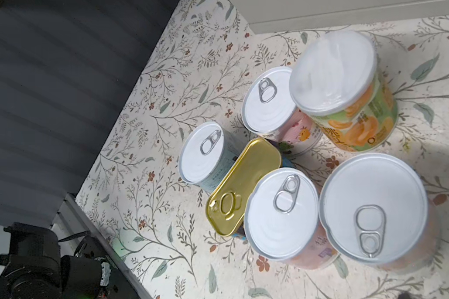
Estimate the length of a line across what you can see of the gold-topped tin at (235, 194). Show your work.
Real span: about 10.1 cm
Opposite edges: (213, 228), (270, 144)
Span in pixels = sqrt((270 - 213)^2 + (228 - 144)^2) = 102 px
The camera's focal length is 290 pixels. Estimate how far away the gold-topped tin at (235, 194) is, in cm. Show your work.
Distance from the camera = focal length * real span / span in pixels = 290 * 10.1 / 102 = 28.7 cm
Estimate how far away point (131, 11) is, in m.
0.71
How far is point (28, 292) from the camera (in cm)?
36.5
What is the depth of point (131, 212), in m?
0.50
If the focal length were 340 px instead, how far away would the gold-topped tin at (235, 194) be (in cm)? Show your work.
Distance from the camera = focal length * real span / span in pixels = 340 * 10.1 / 102 = 33.7 cm
